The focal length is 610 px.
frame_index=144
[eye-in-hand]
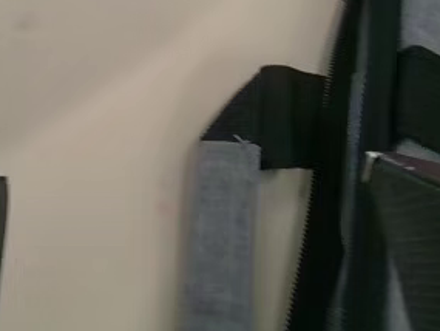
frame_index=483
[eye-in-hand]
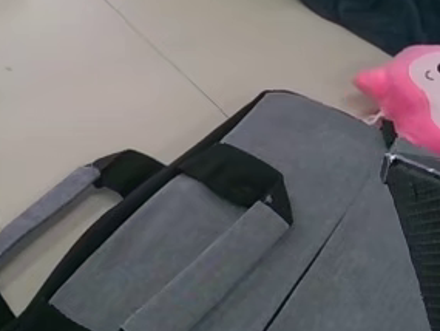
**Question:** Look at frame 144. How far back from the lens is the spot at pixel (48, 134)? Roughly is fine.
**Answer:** ~18 centimeters

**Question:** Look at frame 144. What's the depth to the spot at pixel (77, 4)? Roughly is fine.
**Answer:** ~20 centimeters

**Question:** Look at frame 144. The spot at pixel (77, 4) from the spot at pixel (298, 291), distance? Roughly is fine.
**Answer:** ~12 centimeters

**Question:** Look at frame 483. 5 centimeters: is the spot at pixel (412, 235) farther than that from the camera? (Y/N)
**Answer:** Y

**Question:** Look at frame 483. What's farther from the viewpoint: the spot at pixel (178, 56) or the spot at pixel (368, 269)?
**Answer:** the spot at pixel (178, 56)

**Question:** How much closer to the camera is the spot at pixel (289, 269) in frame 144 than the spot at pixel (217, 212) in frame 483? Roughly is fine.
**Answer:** 12 centimeters

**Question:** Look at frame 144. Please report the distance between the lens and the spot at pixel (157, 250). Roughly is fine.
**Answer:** ~18 centimeters

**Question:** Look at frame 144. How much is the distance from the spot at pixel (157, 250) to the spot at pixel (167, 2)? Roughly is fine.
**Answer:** ~9 centimeters

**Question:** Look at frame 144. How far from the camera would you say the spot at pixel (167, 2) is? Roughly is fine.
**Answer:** ~22 centimeters

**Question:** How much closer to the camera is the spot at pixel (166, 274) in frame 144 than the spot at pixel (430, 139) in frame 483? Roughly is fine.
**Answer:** 24 centimeters

